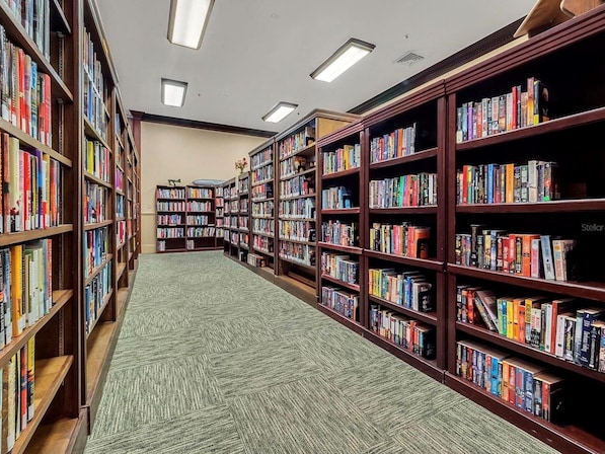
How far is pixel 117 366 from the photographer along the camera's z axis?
189cm

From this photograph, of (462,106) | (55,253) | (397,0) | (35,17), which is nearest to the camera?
(35,17)

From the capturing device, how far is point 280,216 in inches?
162

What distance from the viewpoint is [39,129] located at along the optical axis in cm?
100

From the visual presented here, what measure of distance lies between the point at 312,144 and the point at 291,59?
78.9 inches

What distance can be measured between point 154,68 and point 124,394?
4777 millimetres

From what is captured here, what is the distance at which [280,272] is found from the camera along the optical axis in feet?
13.8

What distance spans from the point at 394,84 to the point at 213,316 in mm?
4777

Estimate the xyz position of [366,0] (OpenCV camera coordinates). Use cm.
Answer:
(67, -238, 320)

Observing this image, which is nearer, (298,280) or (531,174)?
(531,174)

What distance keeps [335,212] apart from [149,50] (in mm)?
3621

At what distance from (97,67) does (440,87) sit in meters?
2.17

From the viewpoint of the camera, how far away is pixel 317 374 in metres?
1.82

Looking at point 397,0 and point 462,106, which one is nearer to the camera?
point 462,106

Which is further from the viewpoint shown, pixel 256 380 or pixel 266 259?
pixel 266 259

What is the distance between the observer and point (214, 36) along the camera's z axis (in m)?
3.88

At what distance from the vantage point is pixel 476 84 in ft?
5.30

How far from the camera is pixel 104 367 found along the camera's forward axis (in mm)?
1698

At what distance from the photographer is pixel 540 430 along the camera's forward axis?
131cm

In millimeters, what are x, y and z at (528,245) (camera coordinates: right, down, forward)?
(1054, 88, 1436)

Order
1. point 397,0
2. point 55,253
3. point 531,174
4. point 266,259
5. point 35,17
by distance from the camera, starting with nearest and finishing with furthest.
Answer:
point 35,17
point 55,253
point 531,174
point 397,0
point 266,259

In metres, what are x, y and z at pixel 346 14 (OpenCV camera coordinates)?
(0.49, -2.40, 3.44)

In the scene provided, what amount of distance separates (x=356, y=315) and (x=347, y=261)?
0.46 meters
